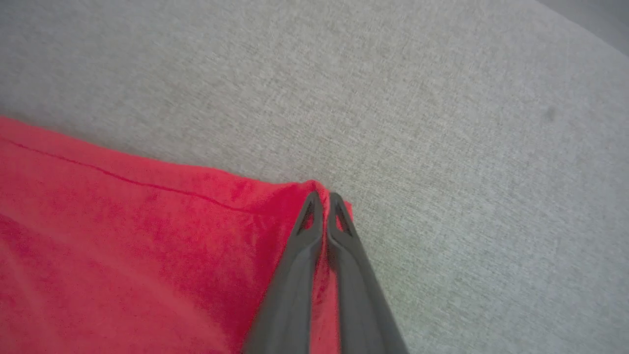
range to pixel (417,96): 0.137 m
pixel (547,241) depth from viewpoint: 0.129 m
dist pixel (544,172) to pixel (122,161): 0.224 m
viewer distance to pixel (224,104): 0.125 m
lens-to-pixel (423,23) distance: 0.147 m
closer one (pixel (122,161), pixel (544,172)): Pixel (122,161)
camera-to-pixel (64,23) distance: 0.124 m
